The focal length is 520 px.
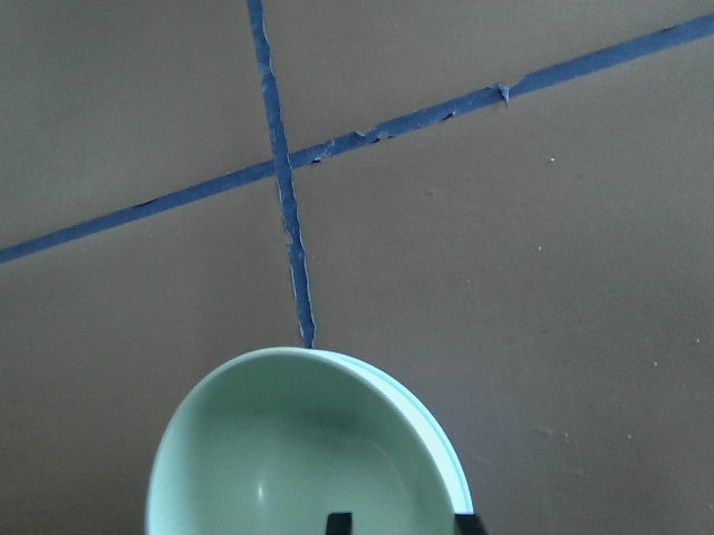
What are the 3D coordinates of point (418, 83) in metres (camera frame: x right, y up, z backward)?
(0.033, 0.101, -0.284)

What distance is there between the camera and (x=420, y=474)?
0.239 m

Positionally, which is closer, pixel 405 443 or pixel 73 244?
pixel 405 443

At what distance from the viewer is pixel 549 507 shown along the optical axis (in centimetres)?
23.5

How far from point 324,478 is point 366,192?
5.96 inches

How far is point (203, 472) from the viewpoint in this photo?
250 mm

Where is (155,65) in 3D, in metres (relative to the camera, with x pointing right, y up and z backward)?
(-0.137, 0.135, -0.347)

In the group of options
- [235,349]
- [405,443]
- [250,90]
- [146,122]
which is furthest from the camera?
[146,122]

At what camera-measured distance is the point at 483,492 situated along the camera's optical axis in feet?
0.802

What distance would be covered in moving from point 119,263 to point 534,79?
271 millimetres

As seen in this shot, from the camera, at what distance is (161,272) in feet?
1.056

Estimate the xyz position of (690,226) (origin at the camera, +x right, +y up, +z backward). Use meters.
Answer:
(0.150, 0.018, -0.232)

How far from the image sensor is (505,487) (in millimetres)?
242

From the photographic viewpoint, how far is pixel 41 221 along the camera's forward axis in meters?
0.361

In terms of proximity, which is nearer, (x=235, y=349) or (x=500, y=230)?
(x=500, y=230)

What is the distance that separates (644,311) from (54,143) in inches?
15.24

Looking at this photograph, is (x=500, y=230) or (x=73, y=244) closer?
(x=500, y=230)

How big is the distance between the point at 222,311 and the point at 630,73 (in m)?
0.250

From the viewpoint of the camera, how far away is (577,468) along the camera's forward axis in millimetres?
234

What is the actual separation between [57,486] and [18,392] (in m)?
0.070

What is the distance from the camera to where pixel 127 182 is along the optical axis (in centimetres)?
34.0

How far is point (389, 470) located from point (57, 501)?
0.731 ft

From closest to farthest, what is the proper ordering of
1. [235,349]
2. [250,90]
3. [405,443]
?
[405,443], [235,349], [250,90]
